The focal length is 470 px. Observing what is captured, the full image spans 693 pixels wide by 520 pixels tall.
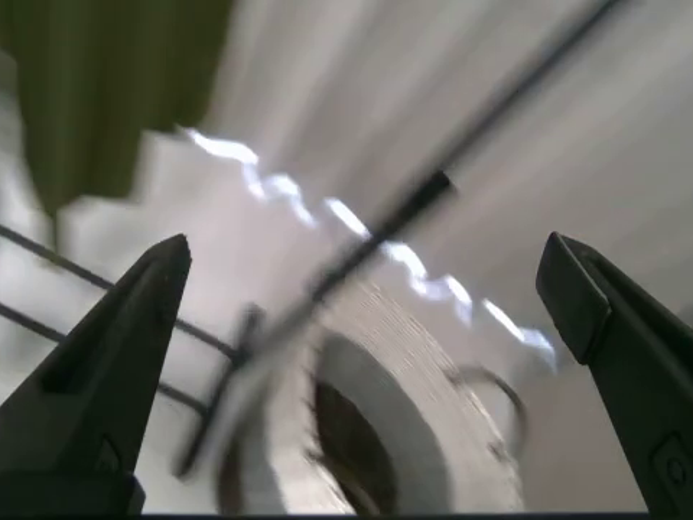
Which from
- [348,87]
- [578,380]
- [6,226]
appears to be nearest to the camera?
[6,226]

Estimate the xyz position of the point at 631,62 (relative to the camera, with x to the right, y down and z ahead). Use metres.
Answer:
(0.577, -0.399, 0.952)

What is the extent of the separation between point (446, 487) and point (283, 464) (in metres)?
0.355

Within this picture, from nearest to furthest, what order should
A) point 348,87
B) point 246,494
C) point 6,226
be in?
point 246,494 < point 6,226 < point 348,87

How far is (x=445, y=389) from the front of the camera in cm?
81.5

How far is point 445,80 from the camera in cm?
106.1

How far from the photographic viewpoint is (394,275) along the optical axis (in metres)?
1.488

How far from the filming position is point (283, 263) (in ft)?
4.148

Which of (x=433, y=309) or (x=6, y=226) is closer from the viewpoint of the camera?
(x=6, y=226)

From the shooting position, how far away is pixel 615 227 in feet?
4.113

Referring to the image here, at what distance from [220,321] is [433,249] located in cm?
71.3

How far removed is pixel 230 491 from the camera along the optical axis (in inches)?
31.57

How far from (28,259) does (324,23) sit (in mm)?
804

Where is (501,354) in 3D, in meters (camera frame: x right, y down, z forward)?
(0.535, 0.326, 1.629)

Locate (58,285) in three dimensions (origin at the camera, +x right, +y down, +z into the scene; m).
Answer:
(-0.588, 0.051, 0.924)

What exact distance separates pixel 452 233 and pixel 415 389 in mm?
657

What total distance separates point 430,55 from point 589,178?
0.502m

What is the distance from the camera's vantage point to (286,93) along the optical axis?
117.2cm

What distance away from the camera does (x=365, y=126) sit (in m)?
1.186

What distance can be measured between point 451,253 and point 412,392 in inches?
26.96

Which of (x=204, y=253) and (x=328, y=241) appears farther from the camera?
(x=328, y=241)

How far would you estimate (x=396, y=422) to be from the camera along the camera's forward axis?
3.050ft

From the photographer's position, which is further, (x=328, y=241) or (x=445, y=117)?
(x=328, y=241)
